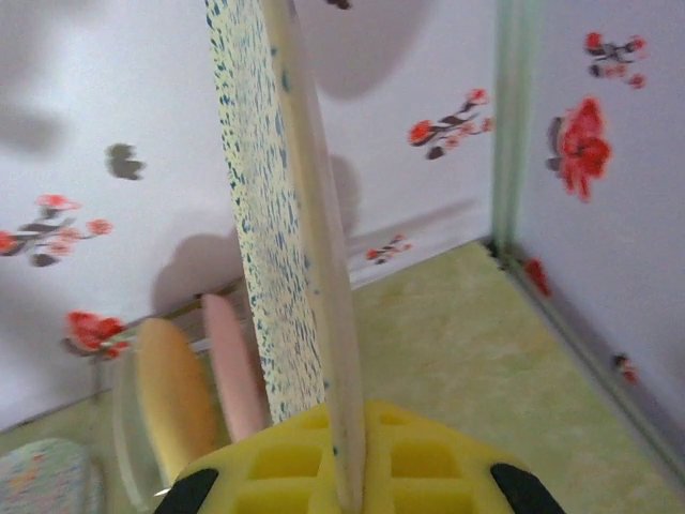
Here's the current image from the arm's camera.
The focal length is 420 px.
1. camera to the surface at (59, 373) distance pls
Round it.
59 cm
2. Find the real distance, not the image one, between the surface at (472, 61) and the surface at (654, 205). Round it.
23 cm
3. Which one is less deep in the scene, the surface at (291, 426) or the surface at (654, 205)?
The surface at (291, 426)
4. Quick one: depth of the surface at (545, 58)? Round it.
42 cm
5. Which is further into the scene, the surface at (473, 185) or the surface at (472, 61)?
The surface at (473, 185)
